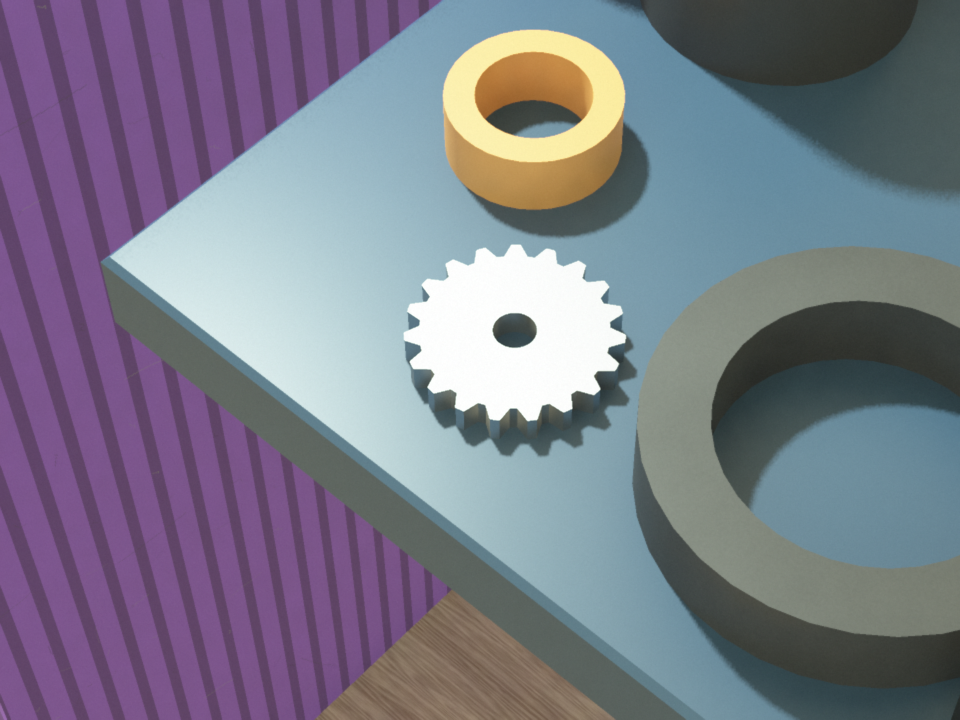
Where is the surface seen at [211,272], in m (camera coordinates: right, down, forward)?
(-0.071, -0.023, 0.555)

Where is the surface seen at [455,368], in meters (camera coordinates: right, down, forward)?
(-0.006, 0.002, 0.525)

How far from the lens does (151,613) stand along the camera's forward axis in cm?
105.1

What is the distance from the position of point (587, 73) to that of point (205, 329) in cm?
12.4

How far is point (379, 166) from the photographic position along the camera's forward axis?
576mm

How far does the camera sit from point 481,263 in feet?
1.787

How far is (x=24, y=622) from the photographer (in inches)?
37.91

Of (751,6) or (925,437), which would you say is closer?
(925,437)

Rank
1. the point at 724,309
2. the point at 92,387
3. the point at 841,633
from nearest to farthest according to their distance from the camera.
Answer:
the point at 841,633
the point at 724,309
the point at 92,387

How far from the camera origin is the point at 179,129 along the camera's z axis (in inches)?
33.19

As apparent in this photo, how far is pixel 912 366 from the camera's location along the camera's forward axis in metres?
0.531

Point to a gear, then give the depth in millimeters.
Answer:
(503, 374), 523 millimeters

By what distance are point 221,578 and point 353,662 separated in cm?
21.5

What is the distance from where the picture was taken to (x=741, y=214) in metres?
0.564

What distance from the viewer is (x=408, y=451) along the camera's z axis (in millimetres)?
520

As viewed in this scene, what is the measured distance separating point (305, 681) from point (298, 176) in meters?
0.712
